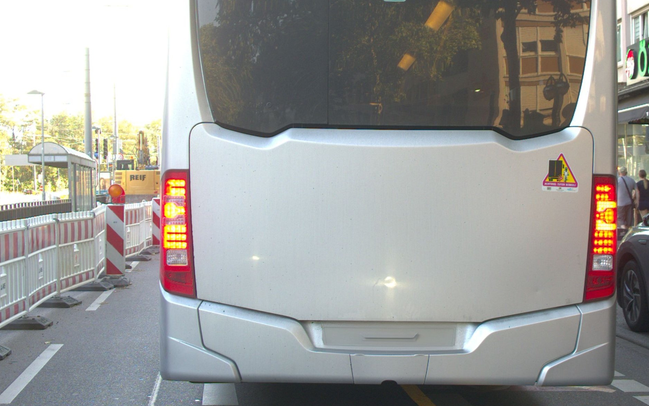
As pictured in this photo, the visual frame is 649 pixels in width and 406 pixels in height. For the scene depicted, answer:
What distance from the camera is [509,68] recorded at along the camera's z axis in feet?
20.6

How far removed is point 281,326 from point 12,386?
3.27 m

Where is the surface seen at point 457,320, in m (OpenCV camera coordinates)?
(0.71, 0.62, 6.27)

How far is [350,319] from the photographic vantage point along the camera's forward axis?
20.5ft

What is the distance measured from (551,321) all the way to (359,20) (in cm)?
188

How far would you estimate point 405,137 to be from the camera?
20.8ft

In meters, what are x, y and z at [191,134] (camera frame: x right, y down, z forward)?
(-0.70, -0.36, 6.25)

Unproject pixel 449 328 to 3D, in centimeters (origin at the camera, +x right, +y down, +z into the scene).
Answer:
(67, 66, 631)

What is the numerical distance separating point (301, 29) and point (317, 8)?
142 mm

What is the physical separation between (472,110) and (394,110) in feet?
1.38

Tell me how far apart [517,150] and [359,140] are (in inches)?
33.2

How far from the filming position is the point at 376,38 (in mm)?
6247

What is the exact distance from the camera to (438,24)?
6237 millimetres

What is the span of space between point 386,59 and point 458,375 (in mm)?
1709

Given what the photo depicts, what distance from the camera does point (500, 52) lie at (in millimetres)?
6259

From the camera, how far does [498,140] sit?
6228 mm

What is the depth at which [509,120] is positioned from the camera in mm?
6269

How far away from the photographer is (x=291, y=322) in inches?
247
